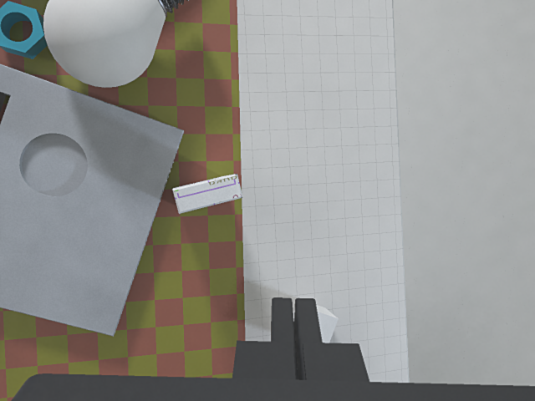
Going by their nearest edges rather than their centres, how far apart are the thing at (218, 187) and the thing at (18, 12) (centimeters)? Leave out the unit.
11.3

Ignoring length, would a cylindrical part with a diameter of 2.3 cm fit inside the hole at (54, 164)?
yes

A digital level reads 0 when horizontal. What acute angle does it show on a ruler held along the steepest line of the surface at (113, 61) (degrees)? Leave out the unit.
48

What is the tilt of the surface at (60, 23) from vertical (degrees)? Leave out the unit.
55

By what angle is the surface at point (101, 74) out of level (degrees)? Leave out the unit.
64

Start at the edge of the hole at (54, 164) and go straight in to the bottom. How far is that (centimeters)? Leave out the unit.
0.4

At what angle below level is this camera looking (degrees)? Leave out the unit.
78

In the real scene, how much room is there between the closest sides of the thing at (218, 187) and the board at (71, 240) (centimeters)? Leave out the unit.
0.5

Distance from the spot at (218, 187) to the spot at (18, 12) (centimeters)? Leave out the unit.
15.7

